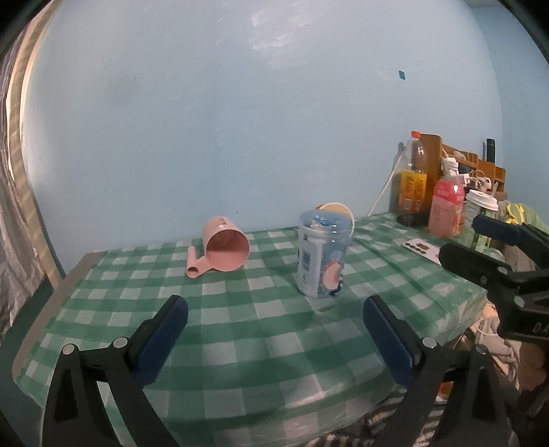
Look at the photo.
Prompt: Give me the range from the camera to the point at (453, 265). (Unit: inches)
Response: 3.8 inches.

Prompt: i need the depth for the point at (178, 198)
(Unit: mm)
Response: 438 millimeters.

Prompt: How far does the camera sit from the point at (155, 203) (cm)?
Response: 42.4 centimeters.

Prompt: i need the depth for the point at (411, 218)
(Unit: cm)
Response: 50.9 centimeters.

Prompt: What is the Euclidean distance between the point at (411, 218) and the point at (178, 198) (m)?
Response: 0.590 meters.

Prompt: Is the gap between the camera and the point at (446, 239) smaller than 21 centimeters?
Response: No.

